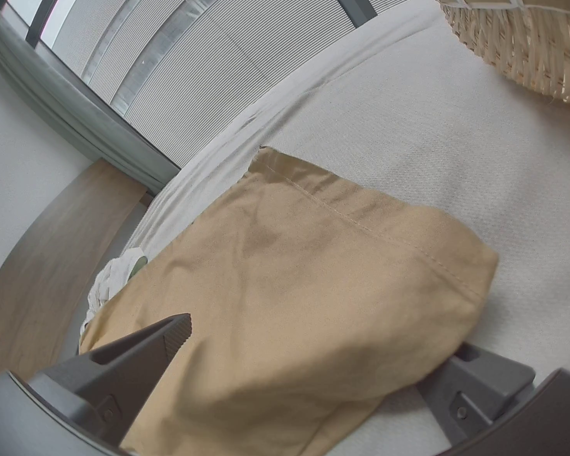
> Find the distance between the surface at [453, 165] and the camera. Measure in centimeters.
7.5
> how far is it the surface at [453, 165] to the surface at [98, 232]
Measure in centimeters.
125.6
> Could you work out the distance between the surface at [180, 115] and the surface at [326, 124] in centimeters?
116.3
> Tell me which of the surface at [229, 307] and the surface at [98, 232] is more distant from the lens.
surface at [98, 232]
